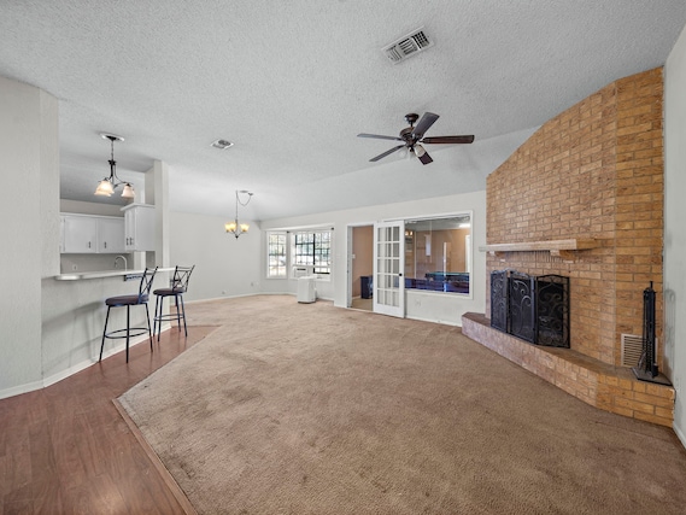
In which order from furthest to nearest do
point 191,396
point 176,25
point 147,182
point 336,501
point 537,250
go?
point 147,182
point 537,250
point 191,396
point 176,25
point 336,501

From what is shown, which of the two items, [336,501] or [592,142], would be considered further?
[592,142]

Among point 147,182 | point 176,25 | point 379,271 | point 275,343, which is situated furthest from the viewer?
point 379,271

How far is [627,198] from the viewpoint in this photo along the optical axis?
2271mm

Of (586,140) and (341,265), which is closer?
(586,140)

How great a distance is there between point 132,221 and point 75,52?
115 inches

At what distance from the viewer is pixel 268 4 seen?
171cm

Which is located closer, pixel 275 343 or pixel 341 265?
pixel 275 343

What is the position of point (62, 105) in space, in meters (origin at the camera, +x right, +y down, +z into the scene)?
(-2.84, -1.54, 3.00)

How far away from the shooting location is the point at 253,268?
897 cm

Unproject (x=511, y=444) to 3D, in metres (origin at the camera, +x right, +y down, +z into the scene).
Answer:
(1.11, 1.23, 1.80)

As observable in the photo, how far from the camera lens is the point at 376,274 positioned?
6.34 metres

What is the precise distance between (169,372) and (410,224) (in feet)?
16.2

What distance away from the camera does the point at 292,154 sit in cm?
432

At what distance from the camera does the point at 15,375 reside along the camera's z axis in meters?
2.61

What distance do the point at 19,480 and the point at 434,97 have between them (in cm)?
397

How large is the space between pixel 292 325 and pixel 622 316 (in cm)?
441

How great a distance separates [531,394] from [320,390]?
1.89 m

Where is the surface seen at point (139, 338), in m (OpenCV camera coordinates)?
(-2.85, 1.14, 4.10)

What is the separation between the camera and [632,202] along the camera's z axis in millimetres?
2248

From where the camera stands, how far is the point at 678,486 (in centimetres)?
143

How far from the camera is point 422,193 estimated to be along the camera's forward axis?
540 centimetres

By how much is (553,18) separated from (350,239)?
550 cm
